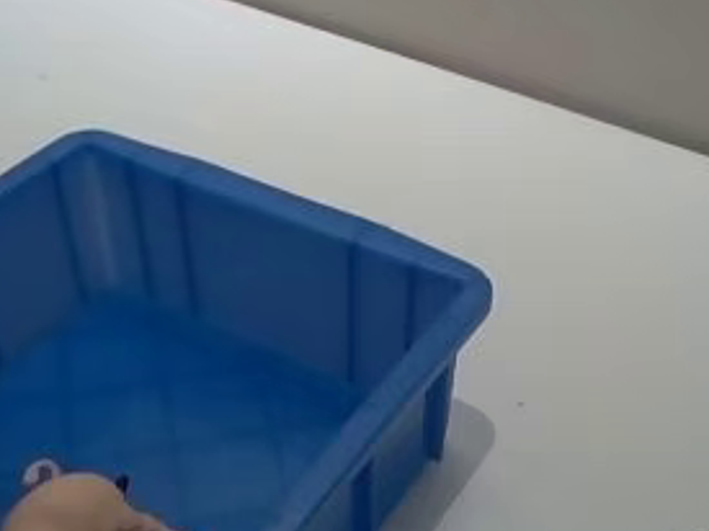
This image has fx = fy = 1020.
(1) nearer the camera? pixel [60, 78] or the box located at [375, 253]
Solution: the box located at [375, 253]
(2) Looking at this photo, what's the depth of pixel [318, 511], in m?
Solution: around 0.262 metres
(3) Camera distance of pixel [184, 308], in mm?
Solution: around 416 millimetres
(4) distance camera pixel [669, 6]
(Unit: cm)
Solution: around 51.2 centimetres
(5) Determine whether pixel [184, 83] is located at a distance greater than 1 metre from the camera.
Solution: no
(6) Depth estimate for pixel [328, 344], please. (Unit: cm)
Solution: around 38.4 centimetres
